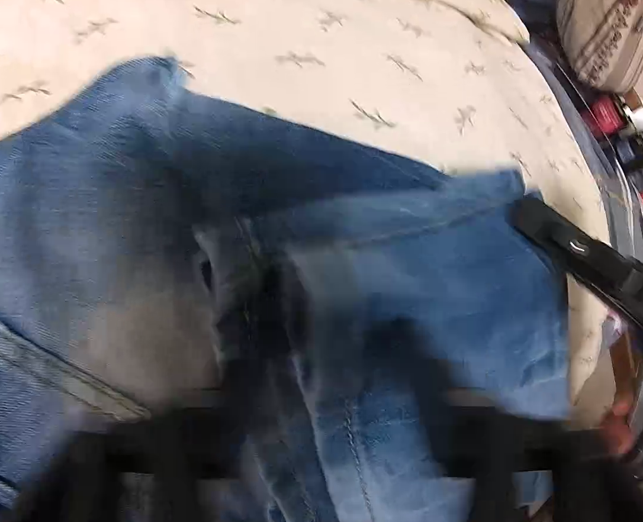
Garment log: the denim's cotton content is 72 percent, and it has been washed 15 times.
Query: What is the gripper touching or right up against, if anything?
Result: Blue denim fabric
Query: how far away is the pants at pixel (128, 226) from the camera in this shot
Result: roughly 4.5 inches
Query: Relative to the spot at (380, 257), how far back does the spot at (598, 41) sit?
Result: roughly 6.7 inches
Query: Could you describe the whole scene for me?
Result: Blue denim clothing, partly folded, lies on a cream surface with a small sprig print. Blurry black gripper parts show along the bottom, and another black device reaches in from the right. A patterned, striped item and some clutter are visible in the top right corner.
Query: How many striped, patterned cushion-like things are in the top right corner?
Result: Just one
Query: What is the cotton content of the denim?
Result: The denim's cotton content is 72 percent.
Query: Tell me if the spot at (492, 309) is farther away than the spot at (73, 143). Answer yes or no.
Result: yes
